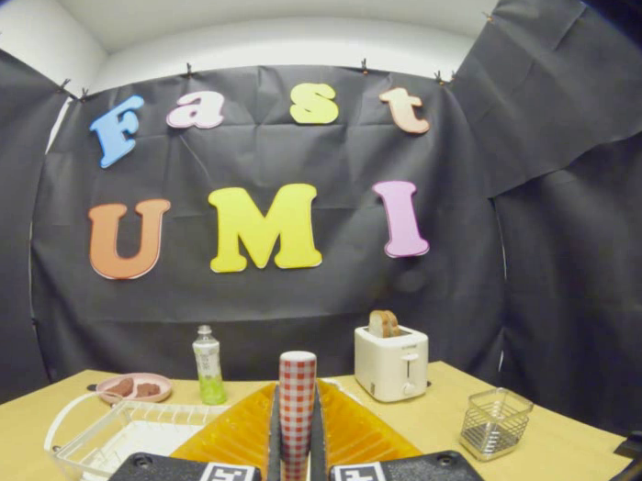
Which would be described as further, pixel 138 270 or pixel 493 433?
pixel 138 270

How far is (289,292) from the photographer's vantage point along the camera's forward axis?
89.9 cm

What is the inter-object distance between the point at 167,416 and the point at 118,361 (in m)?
0.491

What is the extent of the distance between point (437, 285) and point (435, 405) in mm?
557

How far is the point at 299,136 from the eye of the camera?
1.024 meters

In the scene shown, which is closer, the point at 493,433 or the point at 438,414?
the point at 493,433

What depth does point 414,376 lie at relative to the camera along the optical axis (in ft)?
1.808

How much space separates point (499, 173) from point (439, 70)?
0.775 meters

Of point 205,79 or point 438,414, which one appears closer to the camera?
point 438,414

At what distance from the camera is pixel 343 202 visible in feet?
3.273

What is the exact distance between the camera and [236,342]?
83.0cm

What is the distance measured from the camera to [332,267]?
3.067ft

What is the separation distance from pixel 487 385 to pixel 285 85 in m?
1.355

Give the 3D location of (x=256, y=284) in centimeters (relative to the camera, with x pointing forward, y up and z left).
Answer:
(89.1, -15.3, 19.8)

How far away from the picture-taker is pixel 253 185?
3.134 feet

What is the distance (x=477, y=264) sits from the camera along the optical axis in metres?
0.999

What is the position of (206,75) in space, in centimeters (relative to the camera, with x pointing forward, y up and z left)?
(101.0, 83.5, 46.6)

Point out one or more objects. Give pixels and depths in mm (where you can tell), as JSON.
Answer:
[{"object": "clear plastic dish rack", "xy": [121, 438]}, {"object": "spoon", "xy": [296, 371]}, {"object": "pink dish", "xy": [135, 388], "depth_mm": 564}, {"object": "green bottle", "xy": [209, 366], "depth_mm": 573}, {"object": "white toaster", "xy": [392, 363], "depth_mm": 565}, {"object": "small wire basket", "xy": [494, 424]}]
